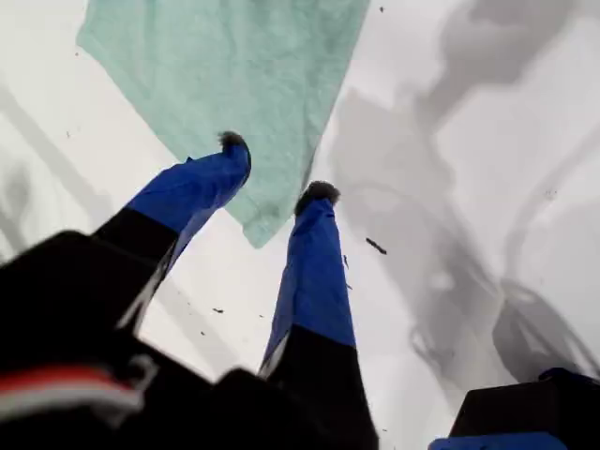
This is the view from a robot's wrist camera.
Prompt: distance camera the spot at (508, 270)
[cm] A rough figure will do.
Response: 24

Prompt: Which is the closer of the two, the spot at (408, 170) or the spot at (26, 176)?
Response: spot at (408, 170)

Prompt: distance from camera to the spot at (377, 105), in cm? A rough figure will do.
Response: 26

